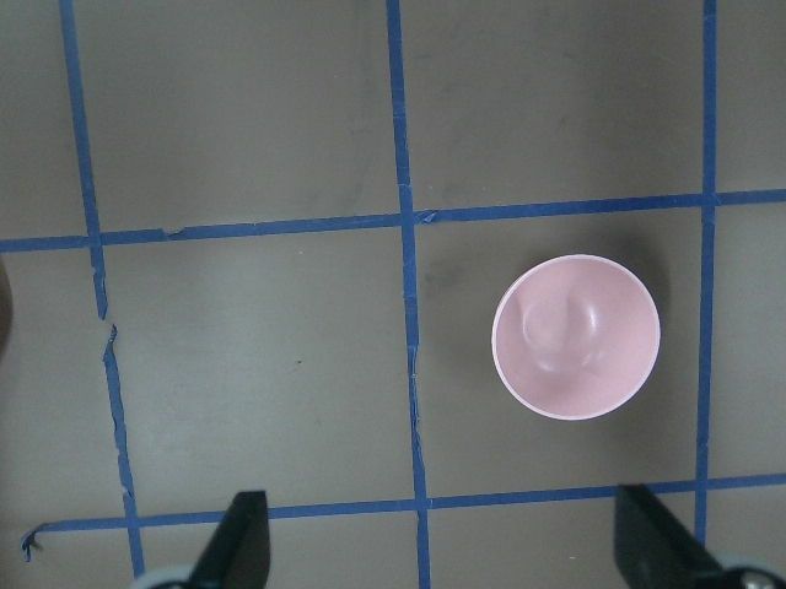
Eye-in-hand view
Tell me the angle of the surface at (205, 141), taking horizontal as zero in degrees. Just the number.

0

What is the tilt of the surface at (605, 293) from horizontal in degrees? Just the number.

62

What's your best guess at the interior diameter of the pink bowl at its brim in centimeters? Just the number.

11.1

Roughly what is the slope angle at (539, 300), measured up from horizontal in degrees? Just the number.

4

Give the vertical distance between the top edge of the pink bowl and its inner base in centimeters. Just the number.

5.2

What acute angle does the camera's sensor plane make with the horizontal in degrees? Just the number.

8

